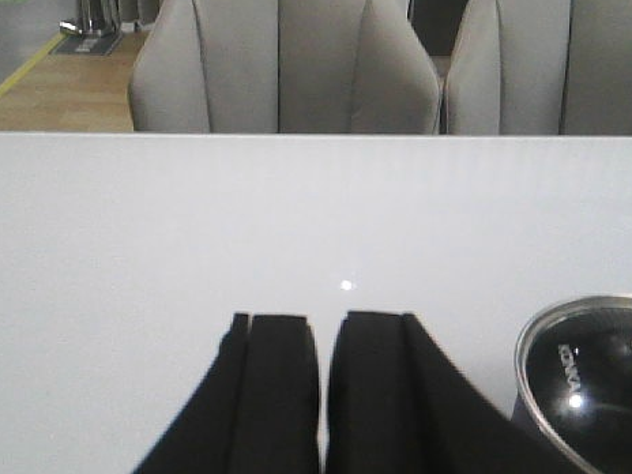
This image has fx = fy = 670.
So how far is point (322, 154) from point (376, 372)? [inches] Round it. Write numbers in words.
twenty-eight inches

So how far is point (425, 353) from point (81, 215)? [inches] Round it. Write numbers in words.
twenty-four inches

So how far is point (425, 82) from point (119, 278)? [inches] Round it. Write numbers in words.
twenty-four inches

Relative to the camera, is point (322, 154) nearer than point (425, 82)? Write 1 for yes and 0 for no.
1

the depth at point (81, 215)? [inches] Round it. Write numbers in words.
twenty-six inches

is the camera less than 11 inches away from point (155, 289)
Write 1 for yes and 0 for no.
0

